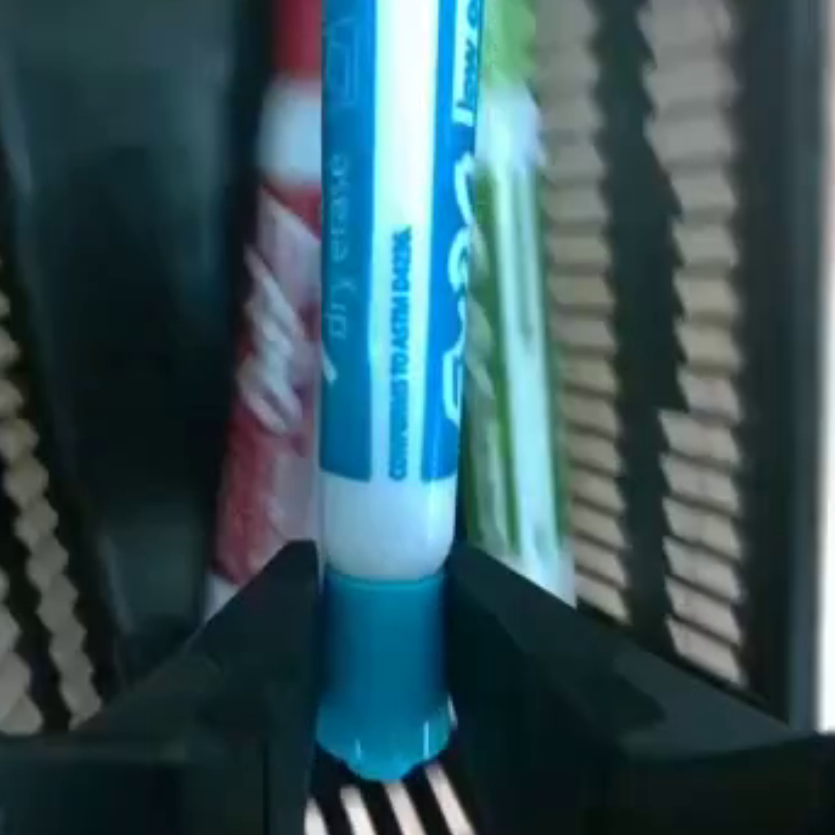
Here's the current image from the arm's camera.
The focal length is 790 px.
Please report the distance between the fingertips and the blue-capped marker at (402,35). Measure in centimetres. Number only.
6.6
